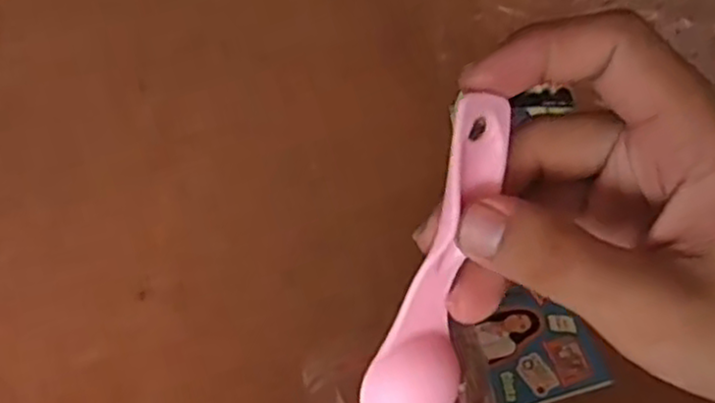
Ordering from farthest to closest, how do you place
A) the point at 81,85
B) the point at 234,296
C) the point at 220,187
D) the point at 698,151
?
the point at 81,85
the point at 220,187
the point at 234,296
the point at 698,151

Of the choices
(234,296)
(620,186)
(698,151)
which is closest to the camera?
(698,151)

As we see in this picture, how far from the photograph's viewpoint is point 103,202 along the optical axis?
449 mm

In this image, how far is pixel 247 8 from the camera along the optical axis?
54.2 centimetres

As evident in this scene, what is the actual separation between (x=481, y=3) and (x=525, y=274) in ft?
1.275

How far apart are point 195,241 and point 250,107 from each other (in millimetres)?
105

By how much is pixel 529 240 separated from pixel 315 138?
28.5cm

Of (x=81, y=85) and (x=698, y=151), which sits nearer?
(x=698, y=151)

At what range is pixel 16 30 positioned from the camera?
0.536 m

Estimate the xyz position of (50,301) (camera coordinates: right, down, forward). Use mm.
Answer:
(-174, 56, 408)

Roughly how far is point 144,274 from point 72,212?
0.219ft

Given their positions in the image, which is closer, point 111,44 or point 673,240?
point 673,240

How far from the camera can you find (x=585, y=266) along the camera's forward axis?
0.197 m

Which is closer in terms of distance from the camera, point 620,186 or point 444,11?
point 620,186

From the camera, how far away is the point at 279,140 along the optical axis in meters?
0.473

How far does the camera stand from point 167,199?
452 millimetres

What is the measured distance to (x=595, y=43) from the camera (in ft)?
0.654

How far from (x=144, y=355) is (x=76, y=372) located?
37 millimetres

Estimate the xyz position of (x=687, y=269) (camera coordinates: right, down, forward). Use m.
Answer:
(0.086, 0.018, 0.195)

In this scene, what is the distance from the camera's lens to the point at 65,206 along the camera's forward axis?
1.463ft

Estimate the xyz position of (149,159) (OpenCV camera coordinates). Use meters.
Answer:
(-0.134, -0.027, 0.467)

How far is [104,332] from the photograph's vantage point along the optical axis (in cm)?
39.9

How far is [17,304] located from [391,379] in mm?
266
